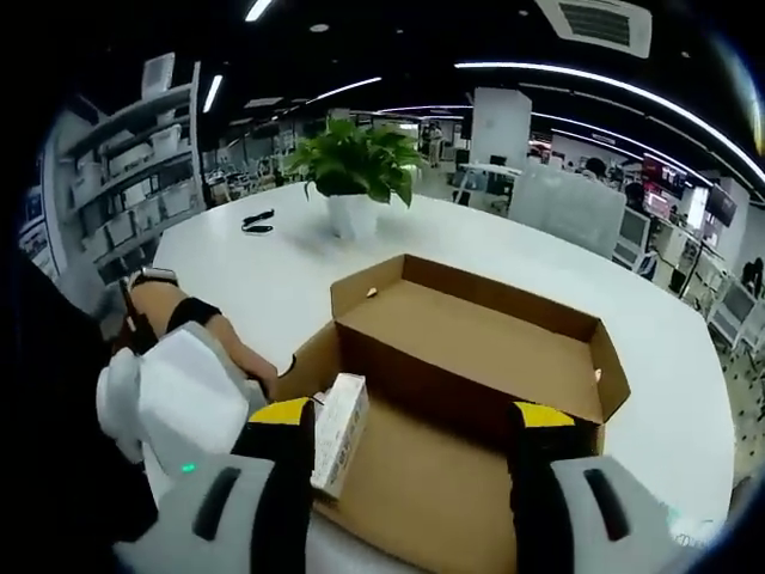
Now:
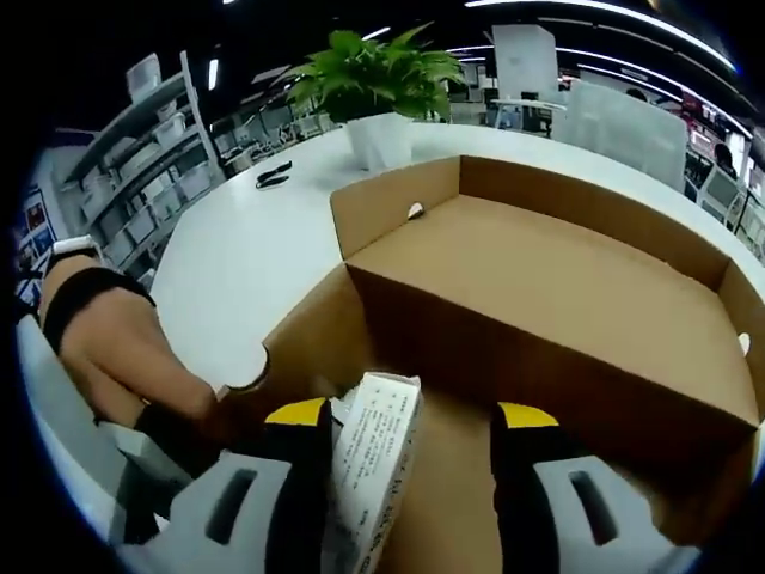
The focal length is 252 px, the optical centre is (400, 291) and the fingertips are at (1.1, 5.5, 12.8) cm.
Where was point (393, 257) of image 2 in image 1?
[362, 320]
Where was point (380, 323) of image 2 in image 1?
[349, 353]
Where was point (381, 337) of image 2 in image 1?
[349, 360]
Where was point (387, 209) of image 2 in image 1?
[358, 293]
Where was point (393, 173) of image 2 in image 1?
[363, 272]
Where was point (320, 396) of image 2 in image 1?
[306, 396]
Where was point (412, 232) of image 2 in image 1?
[371, 306]
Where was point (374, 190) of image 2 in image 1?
[353, 282]
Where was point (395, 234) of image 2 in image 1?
[361, 307]
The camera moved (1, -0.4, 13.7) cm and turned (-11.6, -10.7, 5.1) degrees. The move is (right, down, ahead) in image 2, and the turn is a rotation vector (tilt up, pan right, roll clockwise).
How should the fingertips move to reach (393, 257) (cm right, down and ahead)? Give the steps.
Same point in image 1: (362, 320)
Lens distortion: too large to triangulate
Depth by eye ~ 13.5 cm
Right of the camera = (x - centre x) * depth / focal length = (393 - 400) * 13.5 / 252 = -0.4 cm
Down from the camera = (y - centre y) * depth / focal length = (257 - 291) * 13.5 / 252 = -1.8 cm
Offset = (right, down, depth) - fingertips = (-0.4, -1.8, 13.5) - (1.1, 5.5, 12.8) = (-1.5, -7.3, 0.7) cm
Between the fingers? no
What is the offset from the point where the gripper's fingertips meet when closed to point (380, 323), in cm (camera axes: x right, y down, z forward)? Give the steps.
Same point in image 1: (349, 353)
Lens distortion: too large to triangulate
Depth by eye ~ 15.2 cm
Right of the camera = (x - centre x) * depth / focal length = (380 - 400) * 15.2 / 252 = -1.2 cm
Down from the camera = (y - centre y) * depth / focal length = (323 - 291) * 15.2 / 252 = 1.9 cm
Offset = (right, down, depth) - fingertips = (-1.2, 1.9, 15.2) - (1.1, 5.5, 12.8) = (-2.3, -3.6, 2.4) cm
Between the fingers? no
